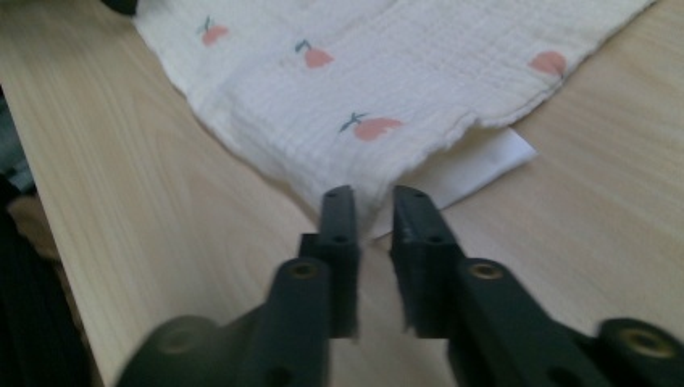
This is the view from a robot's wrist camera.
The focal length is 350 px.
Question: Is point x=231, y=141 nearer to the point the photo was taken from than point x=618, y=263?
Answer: no

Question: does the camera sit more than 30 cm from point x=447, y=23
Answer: no

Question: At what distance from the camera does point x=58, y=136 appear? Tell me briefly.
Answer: Roughly 20.7 cm from the viewpoint.

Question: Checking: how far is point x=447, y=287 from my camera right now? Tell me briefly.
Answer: Estimated at 7.4 cm.

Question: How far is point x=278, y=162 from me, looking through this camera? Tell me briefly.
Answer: It's 15.8 cm away.

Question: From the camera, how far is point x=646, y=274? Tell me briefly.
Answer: The depth is 11.5 cm.

